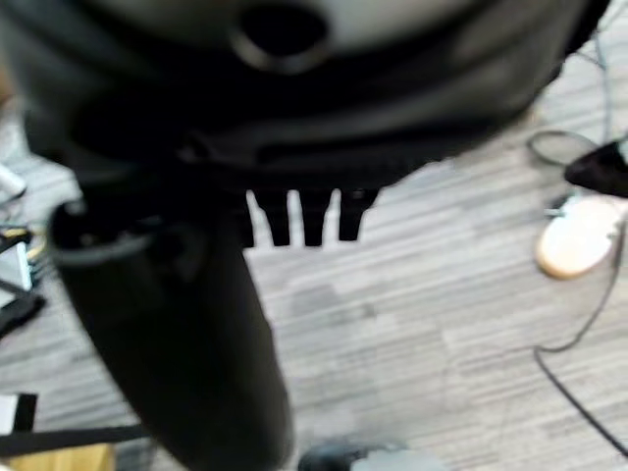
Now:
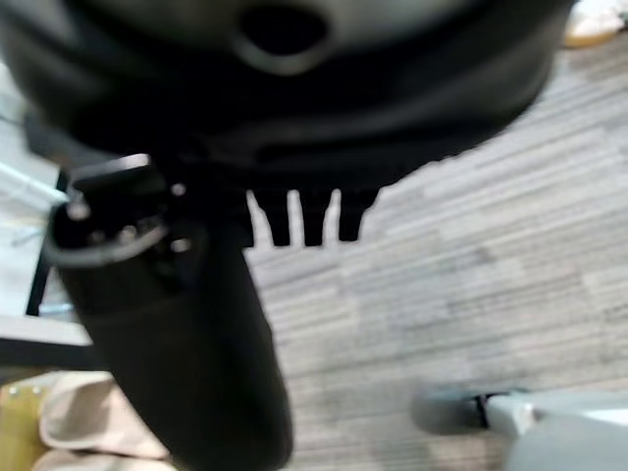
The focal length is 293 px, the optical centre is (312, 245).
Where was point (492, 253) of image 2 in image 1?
[373, 308]
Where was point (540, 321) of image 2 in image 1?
[409, 372]
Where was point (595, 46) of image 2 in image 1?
hidden
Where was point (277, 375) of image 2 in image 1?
on the gripper
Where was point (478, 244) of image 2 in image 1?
[363, 300]
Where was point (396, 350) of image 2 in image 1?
hidden
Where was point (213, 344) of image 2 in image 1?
on the gripper
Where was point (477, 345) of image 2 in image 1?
[358, 397]
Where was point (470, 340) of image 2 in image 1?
[353, 392]
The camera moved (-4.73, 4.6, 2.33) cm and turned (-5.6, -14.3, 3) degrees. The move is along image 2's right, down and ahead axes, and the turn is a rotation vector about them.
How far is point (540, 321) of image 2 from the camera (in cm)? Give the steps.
In image 1: (409, 372)
Lens distortion: small
Corrected for the turn = (409, 372) rotated by (5.6, 14.3, -3) degrees = (500, 345)
Parallax in x = 500 - 540 = -40 px
Pixels from centre = 500 - 312 = 188 px
Depth = (focal length * move right - pixels from centre * move ahead) / parallax = (293 * (-4.73) - 188 * 2.33) / (-40) = (-1385.89 - 438.04) / (-40) = -1823.93 / (-40) = 45.6 cm
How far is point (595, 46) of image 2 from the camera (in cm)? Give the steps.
In image 1: hidden, so can't triangulate
Depth by eye ~ 54.6 cm
